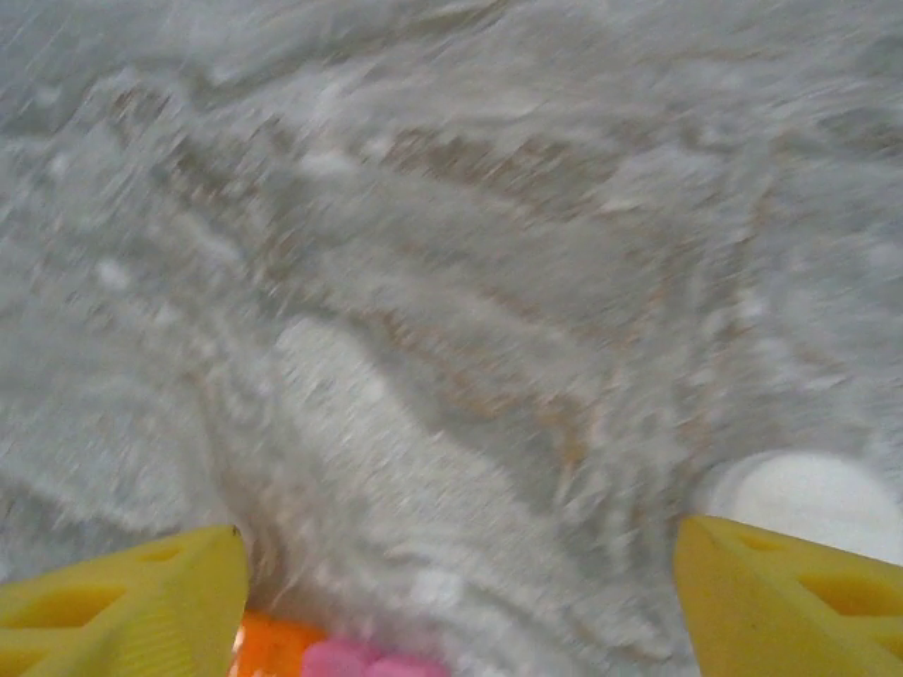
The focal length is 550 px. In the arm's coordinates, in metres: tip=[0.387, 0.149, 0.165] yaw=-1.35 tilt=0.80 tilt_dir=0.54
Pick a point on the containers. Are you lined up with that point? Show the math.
Containers: at (332, 656)
Spot straight below the gripper: (570, 526)
Offset right in the picture ≈ -0.097 m
Offset up in the picture ≈ -0.049 m
Picture right, in the arm's axes = (cos(yaw), sin(yaw)) = (cos(-1.35), sin(-1.35)) = (0.219, -0.976)
Picture up, in the arm's axes = (-sin(yaw), cos(yaw)) = (0.976, 0.219)
Move = offset right * picture right + offset up * picture up = -0.097 * (0.219, -0.976) + (-0.049) * (0.976, 0.219) = (-0.069, 0.084) m
Goal = tip + move = (0.387, 0.149) + (-0.069, 0.084) = (0.318, 0.233) m
Distance to move = sqrt((-0.069)^2 + 0.084^2) = 0.109 m
Lined up (within 0.02 m)? 0.109 >= 0.02, so no
